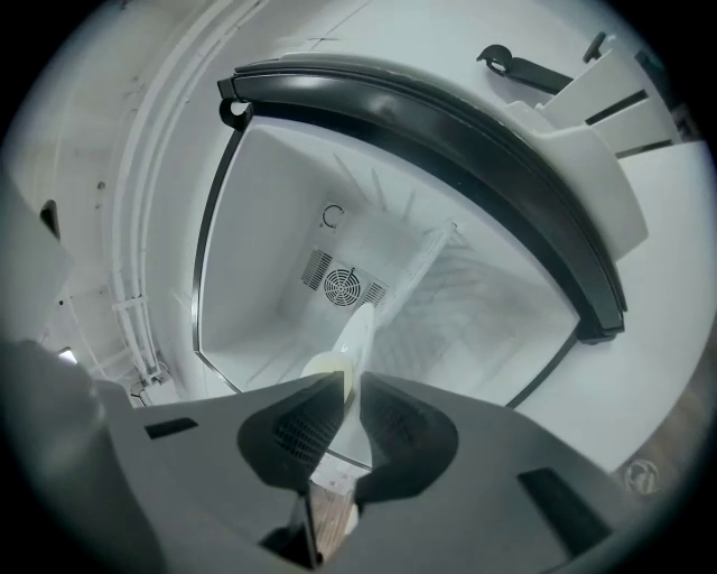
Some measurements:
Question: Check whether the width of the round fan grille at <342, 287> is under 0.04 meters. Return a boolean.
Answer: false

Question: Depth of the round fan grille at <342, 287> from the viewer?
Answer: About 354 millimeters from the camera.

